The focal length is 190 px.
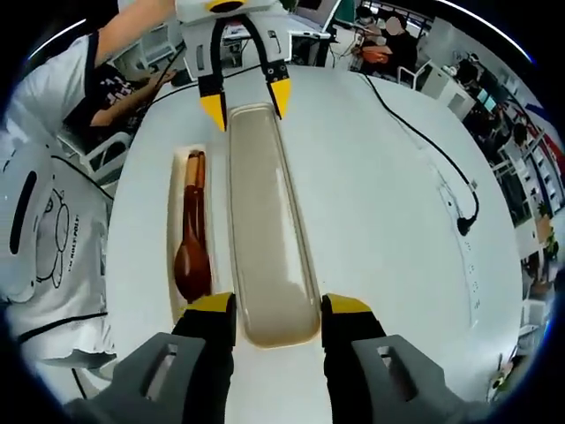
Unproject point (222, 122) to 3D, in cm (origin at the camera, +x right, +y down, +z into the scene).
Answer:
(-6.2, -9.5, 17.6)

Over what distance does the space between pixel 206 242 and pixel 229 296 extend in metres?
0.105

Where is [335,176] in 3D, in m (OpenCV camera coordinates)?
(0.079, -0.049, 0.249)

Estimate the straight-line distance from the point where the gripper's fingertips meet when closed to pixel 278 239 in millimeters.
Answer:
37

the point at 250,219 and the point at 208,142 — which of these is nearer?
the point at 250,219

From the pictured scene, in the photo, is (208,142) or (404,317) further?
(208,142)

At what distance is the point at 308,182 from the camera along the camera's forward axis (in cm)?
24.1

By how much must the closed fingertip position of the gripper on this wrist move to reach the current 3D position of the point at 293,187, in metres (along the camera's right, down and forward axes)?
(0.000, -0.074, 0.023)

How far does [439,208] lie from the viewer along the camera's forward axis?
24.4cm

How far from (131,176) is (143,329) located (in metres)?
0.231

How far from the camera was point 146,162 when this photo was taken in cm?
24.1

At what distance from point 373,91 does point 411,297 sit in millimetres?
509

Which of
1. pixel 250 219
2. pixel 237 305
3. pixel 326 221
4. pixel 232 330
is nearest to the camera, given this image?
pixel 232 330

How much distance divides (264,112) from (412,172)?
27.5 cm

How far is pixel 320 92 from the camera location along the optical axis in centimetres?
35.0

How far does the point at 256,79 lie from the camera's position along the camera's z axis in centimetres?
35.8

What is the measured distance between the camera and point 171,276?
160 mm

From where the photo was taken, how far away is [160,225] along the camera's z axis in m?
0.200

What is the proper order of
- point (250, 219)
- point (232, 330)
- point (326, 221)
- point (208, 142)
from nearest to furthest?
point (232, 330)
point (250, 219)
point (326, 221)
point (208, 142)

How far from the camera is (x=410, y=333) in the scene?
0.159 m

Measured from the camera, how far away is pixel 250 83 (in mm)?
349

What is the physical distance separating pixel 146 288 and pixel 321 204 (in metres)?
0.243

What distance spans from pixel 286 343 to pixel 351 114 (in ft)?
1.275

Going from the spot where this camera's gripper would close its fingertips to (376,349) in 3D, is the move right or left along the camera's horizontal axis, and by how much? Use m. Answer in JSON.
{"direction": "right", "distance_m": 0.025}

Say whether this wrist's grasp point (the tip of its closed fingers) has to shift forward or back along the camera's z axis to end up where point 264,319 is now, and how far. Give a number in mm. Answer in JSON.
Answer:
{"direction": "back", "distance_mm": 21}

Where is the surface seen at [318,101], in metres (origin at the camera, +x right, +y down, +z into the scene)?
(0.080, -0.228, 0.331)
